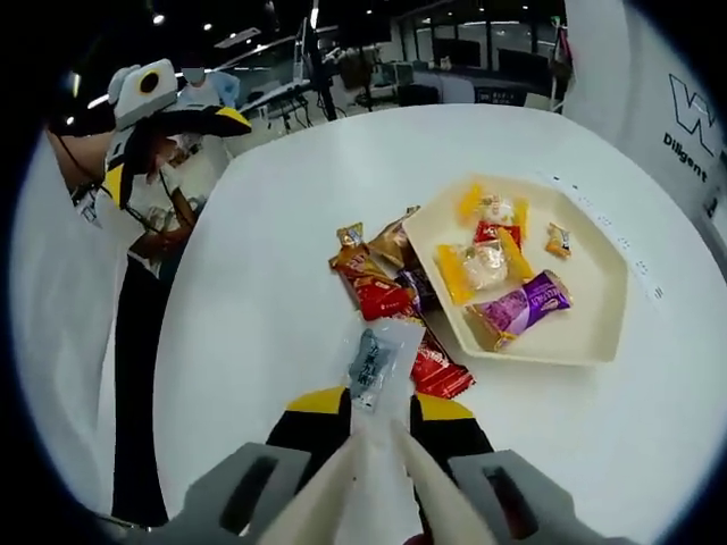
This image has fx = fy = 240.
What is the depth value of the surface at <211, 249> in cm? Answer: 27.7 cm
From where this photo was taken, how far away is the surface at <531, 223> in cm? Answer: 21.1 cm
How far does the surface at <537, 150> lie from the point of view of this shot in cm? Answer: 33.7 cm
